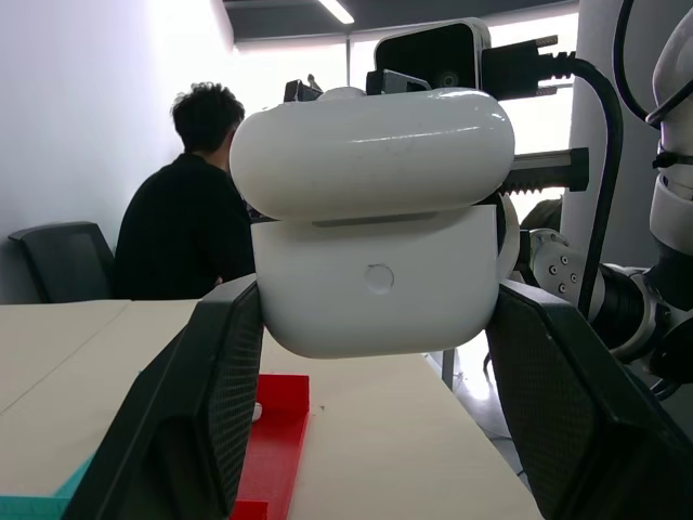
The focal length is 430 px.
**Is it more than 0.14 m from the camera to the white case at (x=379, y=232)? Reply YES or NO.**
NO

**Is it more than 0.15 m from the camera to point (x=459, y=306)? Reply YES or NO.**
NO

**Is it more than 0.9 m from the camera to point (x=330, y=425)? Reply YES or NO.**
NO

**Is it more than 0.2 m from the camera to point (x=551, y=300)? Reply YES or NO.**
NO

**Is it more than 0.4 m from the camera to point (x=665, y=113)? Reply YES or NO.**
NO

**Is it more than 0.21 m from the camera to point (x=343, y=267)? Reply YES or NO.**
NO

